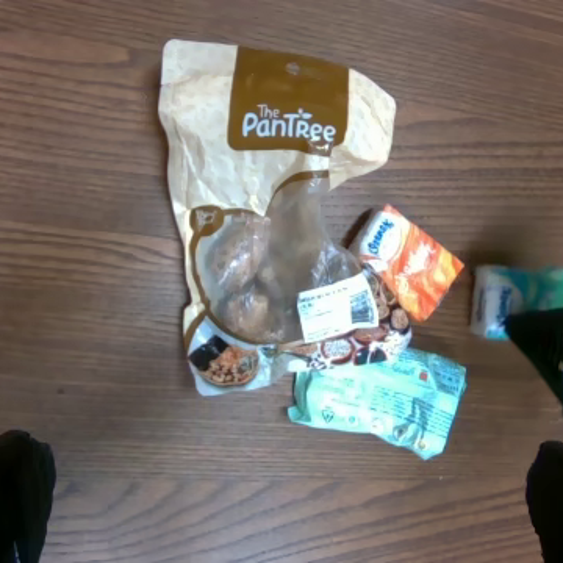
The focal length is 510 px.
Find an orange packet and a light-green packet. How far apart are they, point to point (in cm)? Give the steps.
Orange packet: pixel (410, 261), depth ≈ 34.9 cm
Light-green packet: pixel (379, 398), depth ≈ 34.4 cm
Difference in the image plane ≈ 9.5 cm
Depth difference = 34.9 − 34.4 = 0.5 cm
Total distance = √(difference in the image plane² + depth difference²) = √(9.5² + 0.5²) = 9.5 cm
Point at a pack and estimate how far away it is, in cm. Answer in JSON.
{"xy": [523, 297], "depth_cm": 36.2}
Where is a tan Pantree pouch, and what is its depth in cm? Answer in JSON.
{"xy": [269, 204], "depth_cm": 31.2}
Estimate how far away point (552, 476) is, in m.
0.088
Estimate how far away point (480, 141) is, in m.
0.398
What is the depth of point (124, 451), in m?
0.330
